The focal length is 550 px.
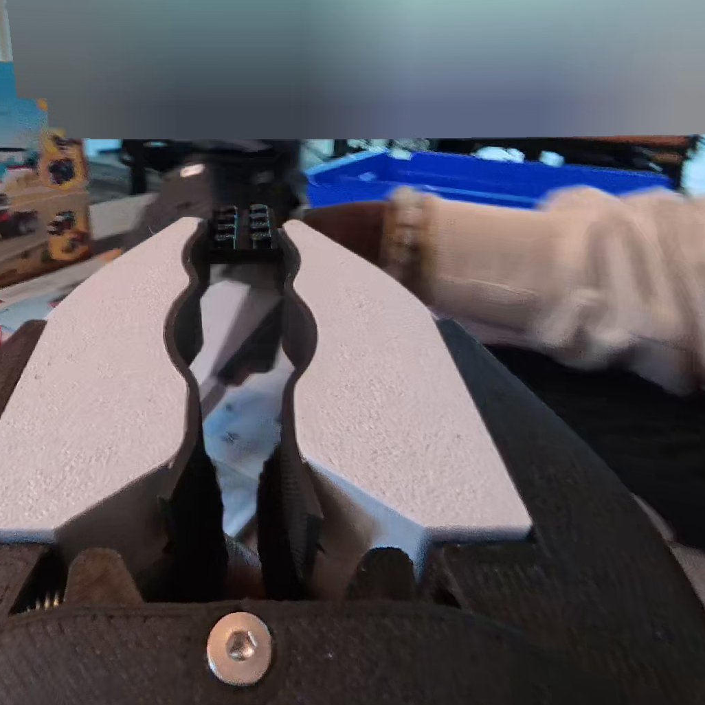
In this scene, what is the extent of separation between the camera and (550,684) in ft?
0.185

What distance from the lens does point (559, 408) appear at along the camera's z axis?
322mm

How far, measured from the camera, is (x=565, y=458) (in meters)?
0.081

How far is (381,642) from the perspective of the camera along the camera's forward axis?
0.184 ft

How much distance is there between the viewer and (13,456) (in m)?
0.067

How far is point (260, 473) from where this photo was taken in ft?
0.892

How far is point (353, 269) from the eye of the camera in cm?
10.8

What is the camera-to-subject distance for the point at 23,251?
17.23 inches

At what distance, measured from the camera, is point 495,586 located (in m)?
0.066
